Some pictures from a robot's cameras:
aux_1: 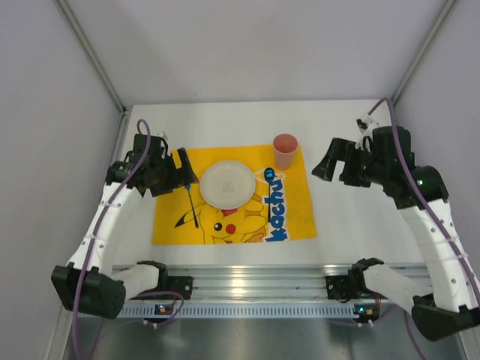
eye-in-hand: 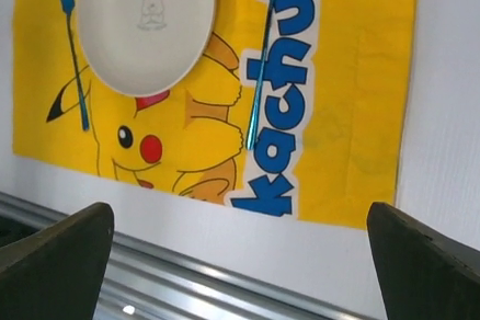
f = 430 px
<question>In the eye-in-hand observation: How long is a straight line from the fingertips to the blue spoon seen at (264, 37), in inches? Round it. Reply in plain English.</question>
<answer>The blue spoon seen at (264, 37) lies roughly 12 inches from the fingertips.</answer>
